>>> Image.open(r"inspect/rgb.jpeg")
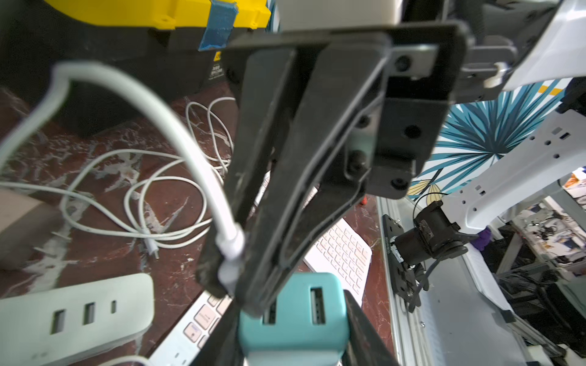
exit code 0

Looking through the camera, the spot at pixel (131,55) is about 18 cm away.
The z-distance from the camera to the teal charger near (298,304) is 8 cm.
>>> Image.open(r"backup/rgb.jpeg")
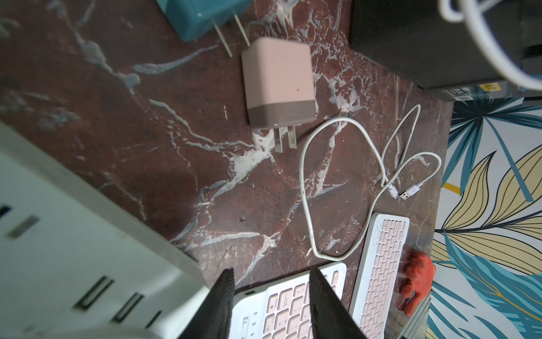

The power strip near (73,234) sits 7 cm from the camera.
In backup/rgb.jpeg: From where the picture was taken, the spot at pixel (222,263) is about 13 cm away.
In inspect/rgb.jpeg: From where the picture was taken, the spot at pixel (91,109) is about 20 cm away.
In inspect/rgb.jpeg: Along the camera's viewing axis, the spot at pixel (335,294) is 8 cm out.
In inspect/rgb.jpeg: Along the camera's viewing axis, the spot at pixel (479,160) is 63 cm out.
